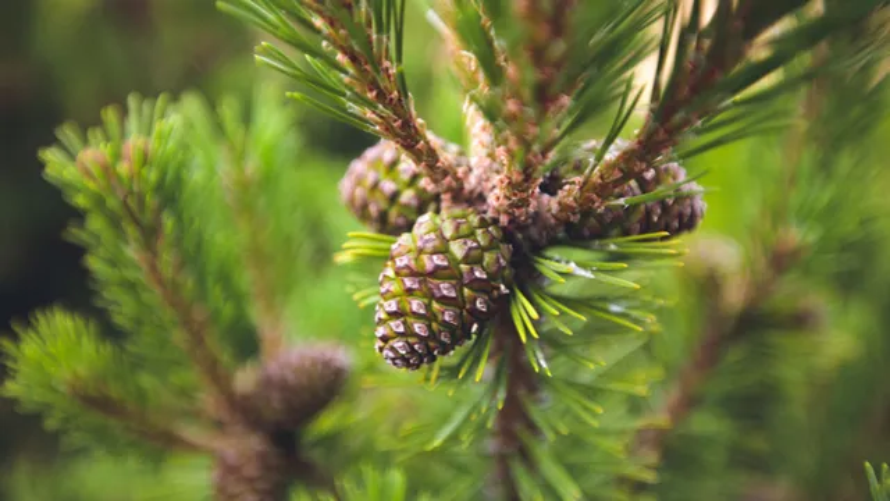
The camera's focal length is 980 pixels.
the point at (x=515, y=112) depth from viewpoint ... 21 cm
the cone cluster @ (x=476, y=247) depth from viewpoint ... 23 cm
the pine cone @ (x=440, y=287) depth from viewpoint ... 23 cm
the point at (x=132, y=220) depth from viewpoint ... 28 cm
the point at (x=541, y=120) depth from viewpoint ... 21 cm
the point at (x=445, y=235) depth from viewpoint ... 23 cm
